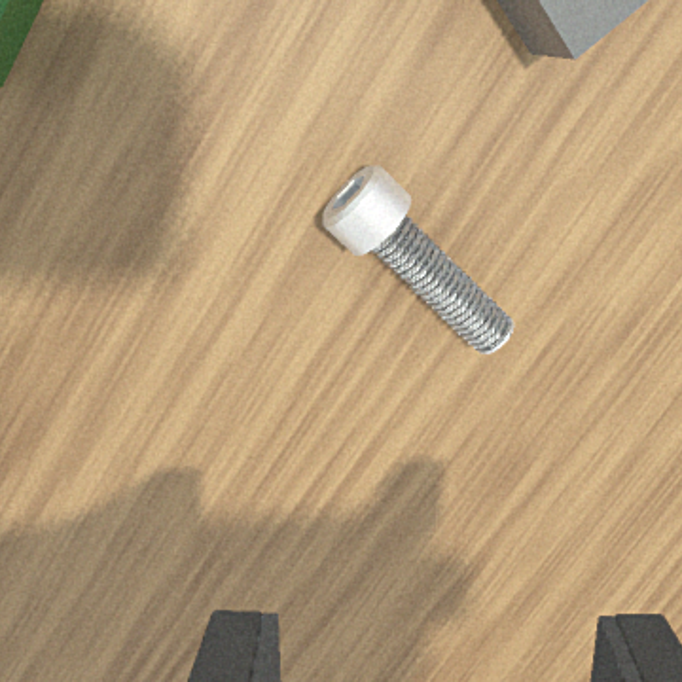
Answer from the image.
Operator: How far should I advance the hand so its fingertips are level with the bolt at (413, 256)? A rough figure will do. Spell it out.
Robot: three inches
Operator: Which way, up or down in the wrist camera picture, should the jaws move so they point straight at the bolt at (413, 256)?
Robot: up
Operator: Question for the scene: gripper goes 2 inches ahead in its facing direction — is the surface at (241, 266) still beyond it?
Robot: yes
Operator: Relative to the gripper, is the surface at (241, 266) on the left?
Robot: yes
